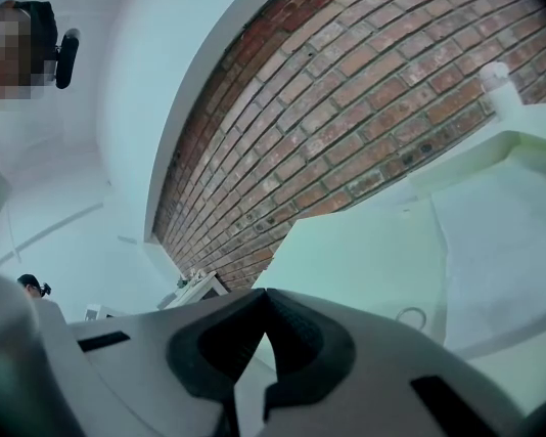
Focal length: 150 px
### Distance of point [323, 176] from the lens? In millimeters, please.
454mm.

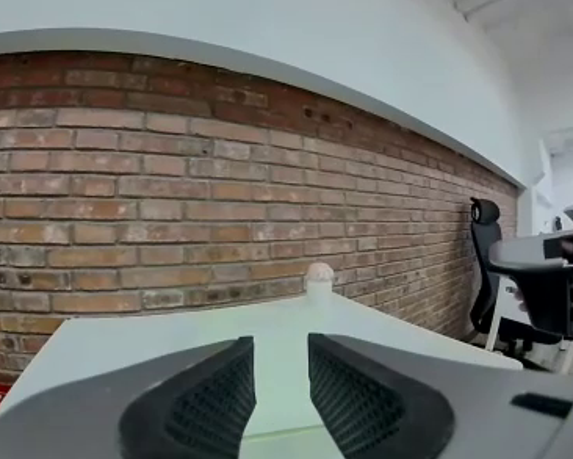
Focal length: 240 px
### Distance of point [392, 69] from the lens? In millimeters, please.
756mm.

